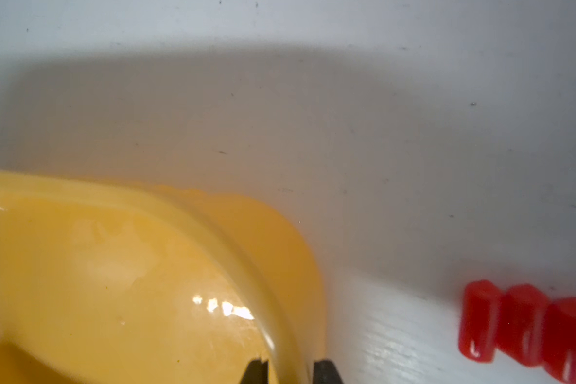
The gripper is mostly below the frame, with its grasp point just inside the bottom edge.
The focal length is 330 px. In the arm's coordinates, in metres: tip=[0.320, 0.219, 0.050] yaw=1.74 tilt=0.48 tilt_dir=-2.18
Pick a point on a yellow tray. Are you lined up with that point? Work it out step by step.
Yellow tray: at (51, 320)
Spot straight below the gripper: (319, 312)
Gap right in the image ≈ -0.159 m
Gap up in the image ≈ -0.032 m
Image right, in the arm's axes = (cos(yaw), sin(yaw)) = (cos(1.74), sin(1.74)) = (-0.168, 0.986)
Image up, in the arm's axes = (-sin(yaw), cos(yaw)) = (-0.986, -0.168)
Move = gap right * image right + gap up * image up = -0.159 * (-0.168, 0.986) + (-0.032) * (-0.986, -0.168) = (0.058, -0.151) m
Goal = tip + move = (0.320, 0.219) + (0.058, -0.151) = (0.378, 0.068) m
Distance to move = sqrt(0.058^2 + (-0.151)^2) = 0.162 m
Lined up (within 0.02 m)? 0.162 >= 0.02, so no
